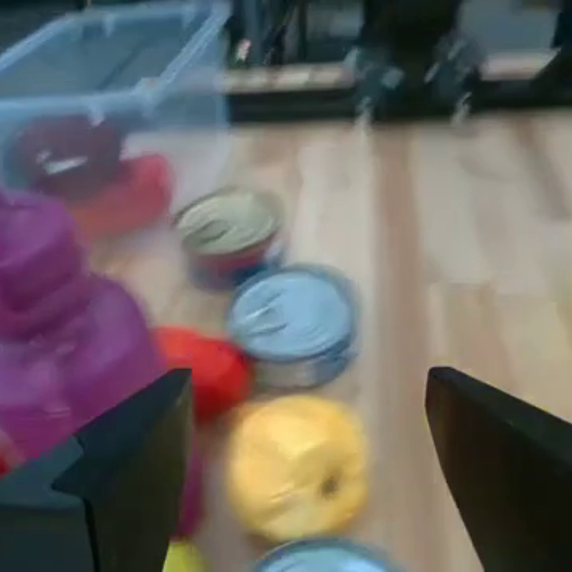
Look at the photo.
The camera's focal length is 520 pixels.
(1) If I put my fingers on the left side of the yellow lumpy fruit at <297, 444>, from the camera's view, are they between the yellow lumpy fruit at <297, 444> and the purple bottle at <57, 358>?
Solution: yes
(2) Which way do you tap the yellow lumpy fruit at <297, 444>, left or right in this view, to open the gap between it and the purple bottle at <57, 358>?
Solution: right
